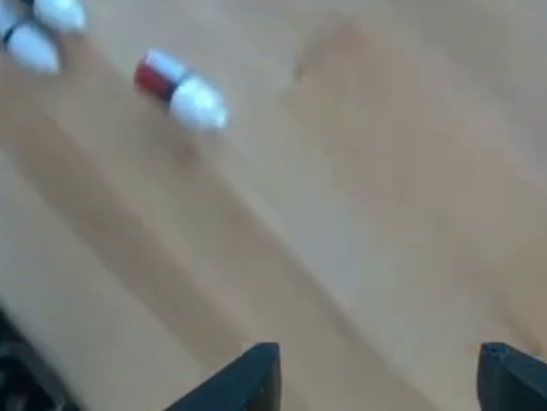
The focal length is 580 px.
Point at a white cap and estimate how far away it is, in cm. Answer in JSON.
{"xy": [196, 104], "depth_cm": 24.8}
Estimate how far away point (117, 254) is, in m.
0.287
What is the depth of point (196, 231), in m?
0.272
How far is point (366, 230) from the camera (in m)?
0.246
